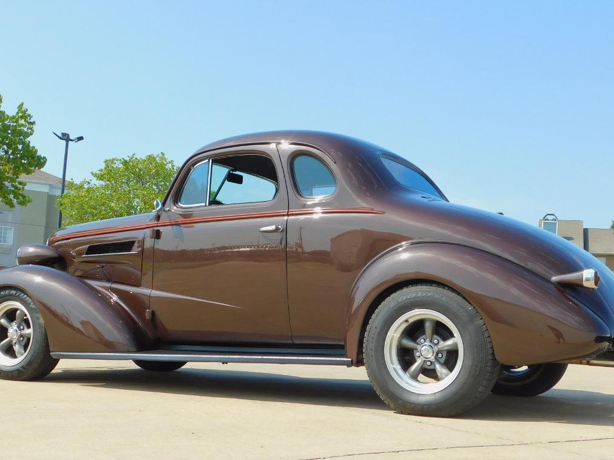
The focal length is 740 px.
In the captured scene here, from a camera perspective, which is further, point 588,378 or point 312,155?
point 588,378

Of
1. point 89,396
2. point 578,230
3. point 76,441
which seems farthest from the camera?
point 578,230

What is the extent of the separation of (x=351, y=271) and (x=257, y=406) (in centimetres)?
106

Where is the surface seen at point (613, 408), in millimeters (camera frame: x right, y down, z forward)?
(2215, 1289, 5284)

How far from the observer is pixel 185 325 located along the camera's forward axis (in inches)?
218

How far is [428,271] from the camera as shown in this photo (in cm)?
437

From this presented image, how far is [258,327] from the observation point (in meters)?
5.17

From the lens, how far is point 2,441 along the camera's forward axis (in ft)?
10.9

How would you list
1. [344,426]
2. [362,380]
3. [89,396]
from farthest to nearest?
[362,380] → [89,396] → [344,426]

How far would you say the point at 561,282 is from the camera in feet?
14.0

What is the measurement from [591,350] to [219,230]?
2.66 meters

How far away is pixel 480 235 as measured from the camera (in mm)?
4443

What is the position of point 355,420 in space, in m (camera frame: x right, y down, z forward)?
(0.28, 1.09, 4.21)

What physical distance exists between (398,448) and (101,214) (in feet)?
114

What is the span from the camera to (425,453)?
328 cm

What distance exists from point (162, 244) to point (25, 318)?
4.73 feet

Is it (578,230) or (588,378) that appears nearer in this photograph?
(588,378)

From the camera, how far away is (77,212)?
36401mm

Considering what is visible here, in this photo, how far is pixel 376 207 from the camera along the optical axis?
190 inches

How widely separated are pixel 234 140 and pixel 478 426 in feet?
9.52

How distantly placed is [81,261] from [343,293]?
8.51ft

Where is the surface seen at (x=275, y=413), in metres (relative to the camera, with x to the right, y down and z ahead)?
(-0.19, 1.11, 4.44)

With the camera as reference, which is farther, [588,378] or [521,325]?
[588,378]
